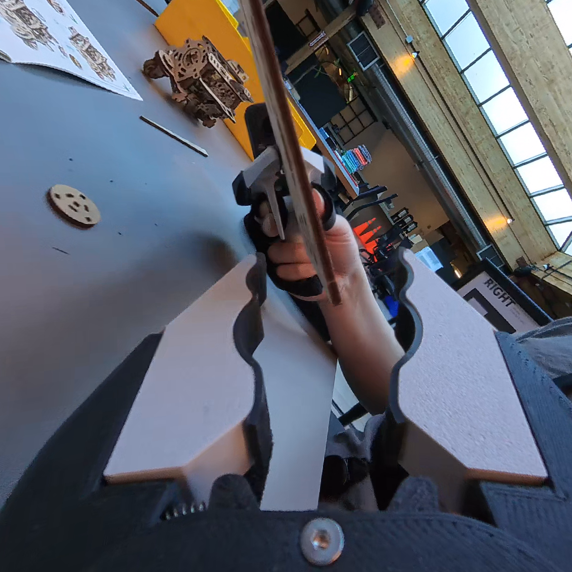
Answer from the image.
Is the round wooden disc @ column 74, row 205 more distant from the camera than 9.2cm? Yep
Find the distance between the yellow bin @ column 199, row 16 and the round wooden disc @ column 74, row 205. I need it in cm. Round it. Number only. 53
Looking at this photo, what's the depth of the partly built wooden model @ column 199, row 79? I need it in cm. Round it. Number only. 43
